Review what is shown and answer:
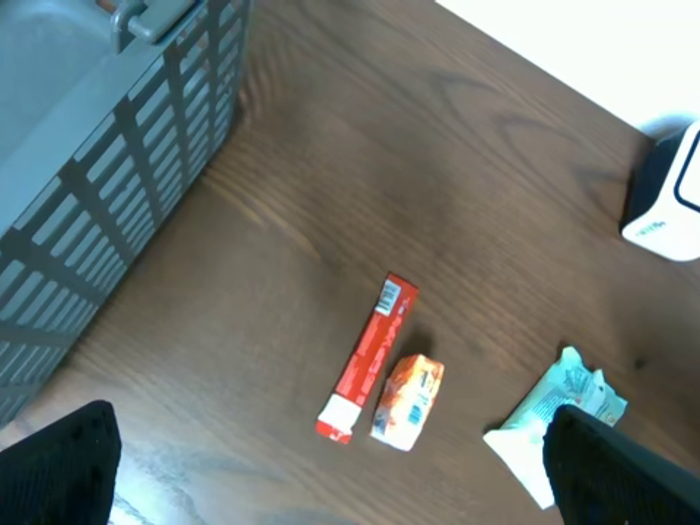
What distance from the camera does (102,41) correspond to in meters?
0.445

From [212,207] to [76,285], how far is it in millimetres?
169

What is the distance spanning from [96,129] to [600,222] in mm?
507

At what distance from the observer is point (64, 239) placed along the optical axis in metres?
0.235

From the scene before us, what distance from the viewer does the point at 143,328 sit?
39.9 cm

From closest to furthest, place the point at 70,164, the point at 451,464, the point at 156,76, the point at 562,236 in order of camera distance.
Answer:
the point at 70,164 < the point at 156,76 < the point at 451,464 < the point at 562,236

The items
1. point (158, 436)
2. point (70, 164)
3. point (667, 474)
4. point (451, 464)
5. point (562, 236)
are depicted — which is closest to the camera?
point (667, 474)

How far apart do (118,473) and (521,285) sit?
0.404 m

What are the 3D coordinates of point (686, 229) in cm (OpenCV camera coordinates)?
(34.1, -3.3, 48.6)

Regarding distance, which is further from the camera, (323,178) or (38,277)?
(323,178)

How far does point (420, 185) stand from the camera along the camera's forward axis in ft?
1.615

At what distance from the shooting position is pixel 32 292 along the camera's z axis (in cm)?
23.5

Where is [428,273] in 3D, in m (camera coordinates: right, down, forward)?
(0.076, 0.011, 0.469)

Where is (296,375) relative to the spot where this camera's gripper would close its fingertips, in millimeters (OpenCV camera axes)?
(-43, 66, 322)

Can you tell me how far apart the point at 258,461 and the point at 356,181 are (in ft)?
0.902

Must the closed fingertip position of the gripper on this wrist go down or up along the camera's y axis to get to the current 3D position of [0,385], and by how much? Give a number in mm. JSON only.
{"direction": "down", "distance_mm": 40}

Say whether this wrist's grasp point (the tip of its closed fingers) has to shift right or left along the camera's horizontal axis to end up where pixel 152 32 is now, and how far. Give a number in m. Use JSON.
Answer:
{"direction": "left", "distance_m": 0.085}

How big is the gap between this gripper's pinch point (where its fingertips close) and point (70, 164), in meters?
0.172

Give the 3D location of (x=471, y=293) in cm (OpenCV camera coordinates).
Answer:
(12.0, 3.1, 47.3)

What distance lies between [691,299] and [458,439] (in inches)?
12.51

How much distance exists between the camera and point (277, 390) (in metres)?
0.410

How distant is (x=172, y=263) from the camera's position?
1.372ft

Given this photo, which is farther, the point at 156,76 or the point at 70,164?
the point at 156,76

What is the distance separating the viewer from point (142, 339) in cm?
39.7

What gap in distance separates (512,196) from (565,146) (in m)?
0.100

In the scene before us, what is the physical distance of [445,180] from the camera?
50.0 cm

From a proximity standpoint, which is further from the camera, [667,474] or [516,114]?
[516,114]
